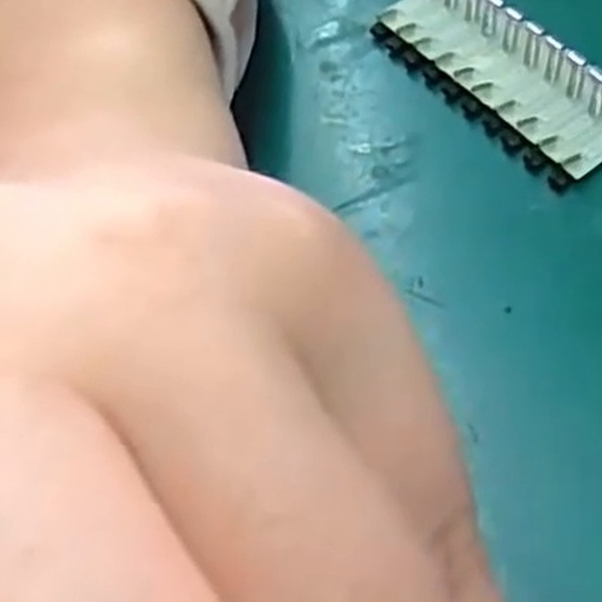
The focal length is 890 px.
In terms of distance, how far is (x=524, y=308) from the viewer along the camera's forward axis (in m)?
0.209

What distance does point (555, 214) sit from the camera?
219mm

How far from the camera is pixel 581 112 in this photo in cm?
22.8

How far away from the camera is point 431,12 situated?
0.252 metres

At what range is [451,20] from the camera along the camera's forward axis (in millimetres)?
250

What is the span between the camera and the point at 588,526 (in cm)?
18.4

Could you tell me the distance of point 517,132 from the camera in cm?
22.6
